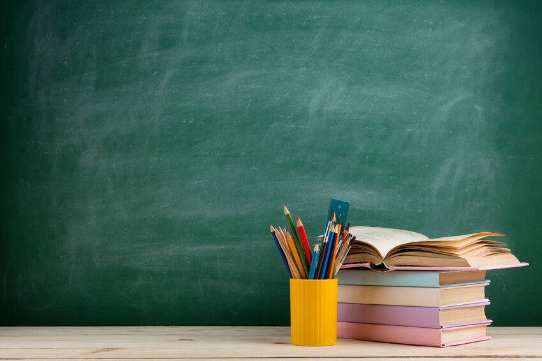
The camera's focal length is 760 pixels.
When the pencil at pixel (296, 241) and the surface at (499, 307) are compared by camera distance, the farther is the surface at (499, 307).
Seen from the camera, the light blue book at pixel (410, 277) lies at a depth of 43.3 inches.
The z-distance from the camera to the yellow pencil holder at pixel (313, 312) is 42.9 inches.
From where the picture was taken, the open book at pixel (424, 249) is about 43.3 inches away.
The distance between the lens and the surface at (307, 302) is 42.9 inches.
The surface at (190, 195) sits 54.5 inches from the camera.
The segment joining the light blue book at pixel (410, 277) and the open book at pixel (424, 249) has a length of 1.8 inches.
